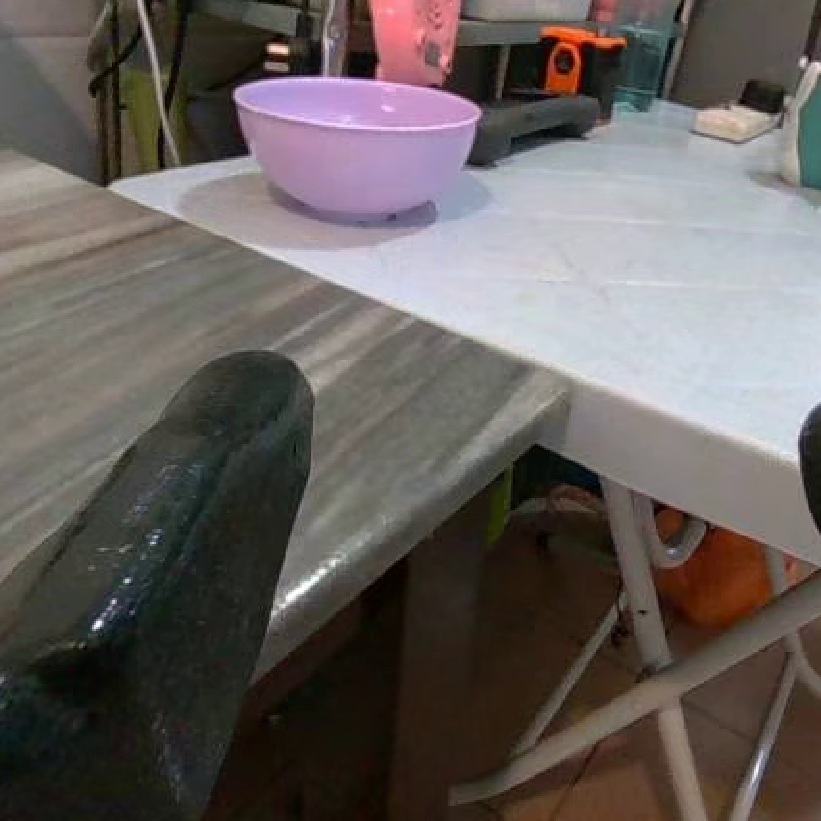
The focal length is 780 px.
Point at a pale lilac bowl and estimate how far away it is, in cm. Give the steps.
Position in the image: (352, 147)
Edge pixels: (244, 133), (463, 160)
Span in pixels = √((463 − 244)² + (160 − 133)²) = 221 px
Real span ≈ 12.6 cm
Depth = focal length × real span / span in pixels = 780 × 12.6 / 221 = 44.5 cm
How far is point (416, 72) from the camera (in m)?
0.598
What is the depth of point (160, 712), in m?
0.061
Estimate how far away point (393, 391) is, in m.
0.300
